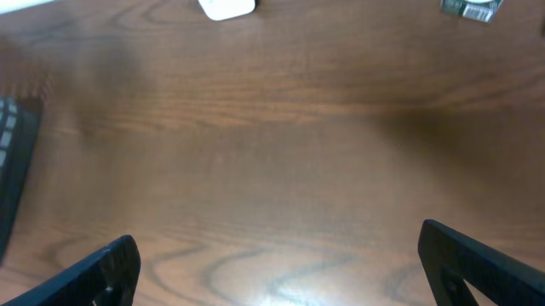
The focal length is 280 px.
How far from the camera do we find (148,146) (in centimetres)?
46.9

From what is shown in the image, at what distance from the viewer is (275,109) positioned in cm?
41.7

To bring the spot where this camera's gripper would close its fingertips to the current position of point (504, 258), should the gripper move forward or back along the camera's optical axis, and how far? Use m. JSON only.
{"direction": "back", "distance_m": 0.028}

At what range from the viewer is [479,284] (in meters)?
0.069

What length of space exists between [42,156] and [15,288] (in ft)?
0.772

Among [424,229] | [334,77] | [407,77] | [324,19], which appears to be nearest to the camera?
[424,229]

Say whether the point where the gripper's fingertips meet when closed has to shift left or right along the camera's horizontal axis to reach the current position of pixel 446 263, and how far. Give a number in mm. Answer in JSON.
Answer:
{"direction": "right", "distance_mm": 52}

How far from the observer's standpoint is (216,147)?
0.429 metres

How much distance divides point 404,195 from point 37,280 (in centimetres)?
59.4

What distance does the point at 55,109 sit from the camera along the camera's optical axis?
1.850ft

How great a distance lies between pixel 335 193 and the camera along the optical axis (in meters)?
0.360

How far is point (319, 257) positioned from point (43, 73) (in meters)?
0.696

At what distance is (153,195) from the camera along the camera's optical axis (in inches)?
17.36

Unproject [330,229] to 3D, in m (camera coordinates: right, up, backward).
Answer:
(0.077, -0.099, -0.350)

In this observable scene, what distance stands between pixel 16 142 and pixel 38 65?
0.695 feet

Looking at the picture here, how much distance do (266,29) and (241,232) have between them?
328 mm

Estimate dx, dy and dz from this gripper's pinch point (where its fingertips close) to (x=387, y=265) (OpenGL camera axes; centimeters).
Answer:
(13.8, -9.8, -22.6)

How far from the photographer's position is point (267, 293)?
0.352 metres

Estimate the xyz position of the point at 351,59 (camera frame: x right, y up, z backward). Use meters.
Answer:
(0.118, 0.136, -0.402)

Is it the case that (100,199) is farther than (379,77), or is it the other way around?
(100,199)

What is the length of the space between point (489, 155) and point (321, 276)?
244mm

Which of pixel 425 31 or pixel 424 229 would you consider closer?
pixel 424 229

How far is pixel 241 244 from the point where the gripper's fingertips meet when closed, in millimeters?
301

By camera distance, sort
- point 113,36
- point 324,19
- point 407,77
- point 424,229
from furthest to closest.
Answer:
point 113,36 > point 324,19 > point 407,77 > point 424,229

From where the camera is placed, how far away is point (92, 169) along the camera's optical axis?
492mm

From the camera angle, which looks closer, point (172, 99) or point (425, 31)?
point (425, 31)

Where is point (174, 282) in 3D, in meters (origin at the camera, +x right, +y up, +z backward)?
(-0.137, -0.187, -0.392)
